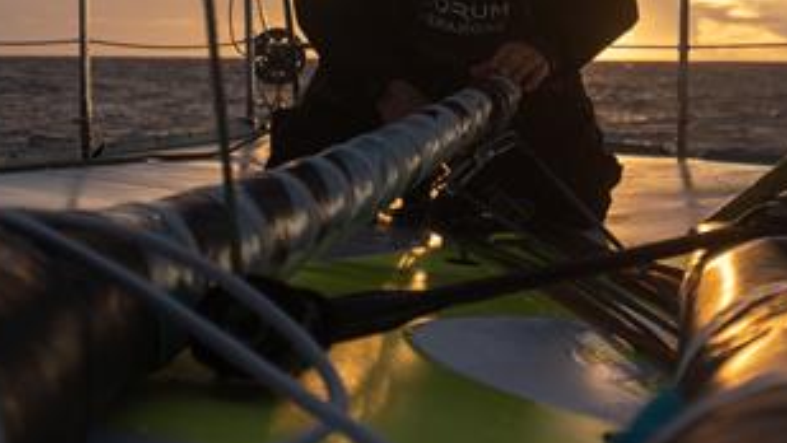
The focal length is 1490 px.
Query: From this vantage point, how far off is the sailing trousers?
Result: 2.4 m
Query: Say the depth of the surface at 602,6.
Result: 2.5 m
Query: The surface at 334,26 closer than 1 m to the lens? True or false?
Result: false
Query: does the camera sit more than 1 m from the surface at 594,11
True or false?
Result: true
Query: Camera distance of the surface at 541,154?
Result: 2.5 m
